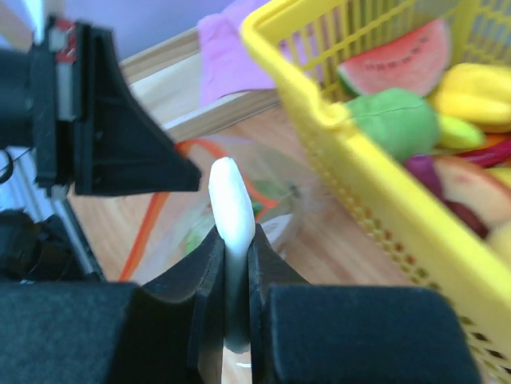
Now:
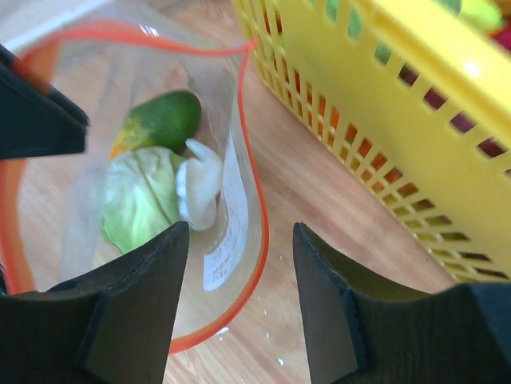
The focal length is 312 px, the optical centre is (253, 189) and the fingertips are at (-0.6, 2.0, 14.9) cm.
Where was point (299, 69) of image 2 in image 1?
[332, 165]
